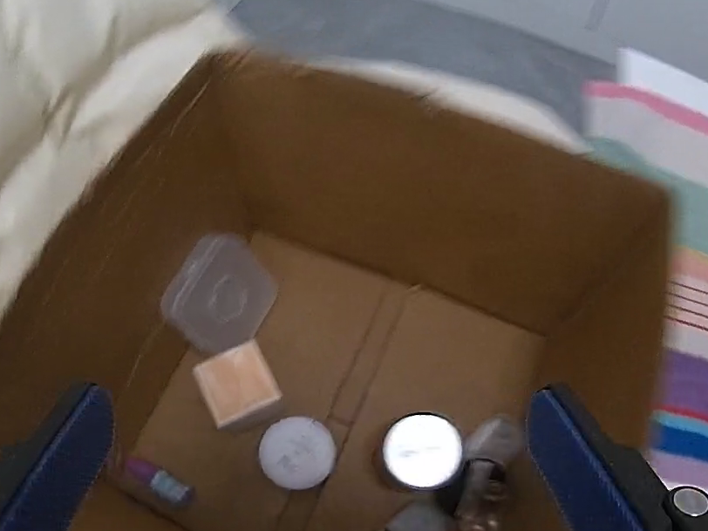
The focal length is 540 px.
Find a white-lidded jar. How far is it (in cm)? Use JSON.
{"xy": [294, 452], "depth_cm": 38.0}
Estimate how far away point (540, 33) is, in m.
1.232
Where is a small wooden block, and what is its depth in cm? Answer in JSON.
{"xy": [237, 384], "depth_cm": 38.1}
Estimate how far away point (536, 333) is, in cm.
44.1
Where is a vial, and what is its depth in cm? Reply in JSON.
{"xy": [158, 480], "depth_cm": 36.6}
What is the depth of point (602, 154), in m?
0.467
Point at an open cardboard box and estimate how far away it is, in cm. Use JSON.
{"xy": [234, 139], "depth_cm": 39.2}
